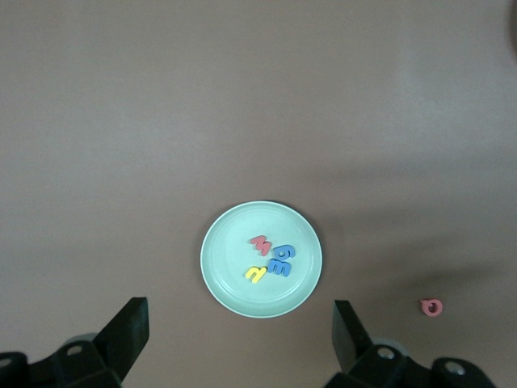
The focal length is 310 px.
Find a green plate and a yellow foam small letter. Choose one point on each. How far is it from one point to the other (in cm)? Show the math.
Green plate: pixel (229, 254), depth ~ 53.4 cm
Yellow foam small letter: pixel (255, 271), depth ~ 53.3 cm
Gap across the image ~ 5.4 cm
Depth gap = 53.4 - 53.3 = 0.1 cm
Distance = sqrt(gap across the image**2 + depth gap**2) = sqrt(5.4**2 + 0.1**2) = 5.4 cm
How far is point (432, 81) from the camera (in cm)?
50.4
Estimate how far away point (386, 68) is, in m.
0.50
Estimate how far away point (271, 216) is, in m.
0.52
